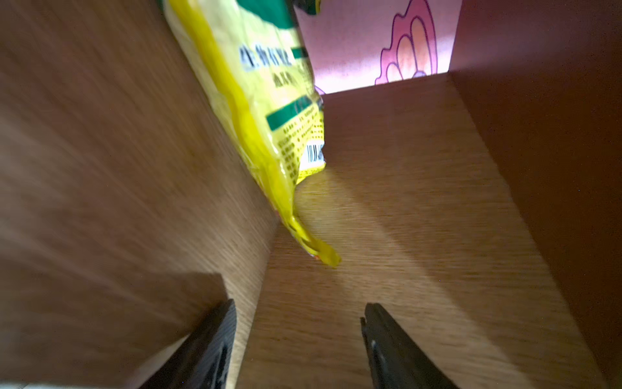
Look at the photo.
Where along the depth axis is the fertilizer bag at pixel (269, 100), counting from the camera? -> about 0.083 m
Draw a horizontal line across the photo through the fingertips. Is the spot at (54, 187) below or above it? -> above
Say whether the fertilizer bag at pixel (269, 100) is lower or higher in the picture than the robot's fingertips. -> higher
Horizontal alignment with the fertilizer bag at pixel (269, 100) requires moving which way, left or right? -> left
